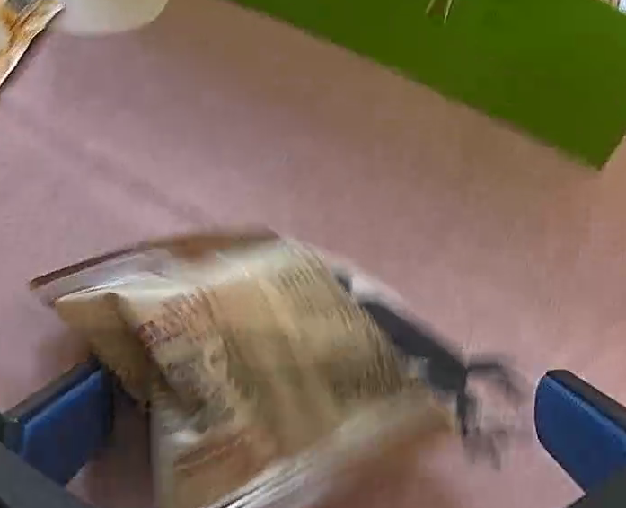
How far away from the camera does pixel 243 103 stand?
23.8 cm

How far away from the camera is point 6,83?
215 mm

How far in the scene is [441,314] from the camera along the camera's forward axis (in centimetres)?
20.0

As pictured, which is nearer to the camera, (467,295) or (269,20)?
(467,295)

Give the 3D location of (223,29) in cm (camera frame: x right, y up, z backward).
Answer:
(-3.8, 9.3, -26.5)

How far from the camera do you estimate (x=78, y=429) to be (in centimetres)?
11.0

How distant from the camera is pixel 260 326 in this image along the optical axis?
13.1cm

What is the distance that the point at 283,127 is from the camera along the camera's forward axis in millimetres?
236

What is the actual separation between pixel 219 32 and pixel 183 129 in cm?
6.4

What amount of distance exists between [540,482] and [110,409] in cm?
11.7

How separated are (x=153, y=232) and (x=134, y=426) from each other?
6.3 centimetres

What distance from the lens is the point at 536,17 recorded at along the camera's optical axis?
23.4 cm

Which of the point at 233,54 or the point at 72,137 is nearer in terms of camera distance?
the point at 72,137

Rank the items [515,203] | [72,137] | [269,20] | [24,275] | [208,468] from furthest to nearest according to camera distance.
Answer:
[269,20], [515,203], [72,137], [24,275], [208,468]

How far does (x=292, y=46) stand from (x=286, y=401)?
182 millimetres

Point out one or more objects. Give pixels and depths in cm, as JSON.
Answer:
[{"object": "beige snack packet", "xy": [246, 363], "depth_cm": 12.8}]

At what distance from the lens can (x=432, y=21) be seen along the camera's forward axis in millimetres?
252

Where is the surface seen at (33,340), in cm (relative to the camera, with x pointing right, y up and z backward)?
(-7.2, -2.3, -16.1)
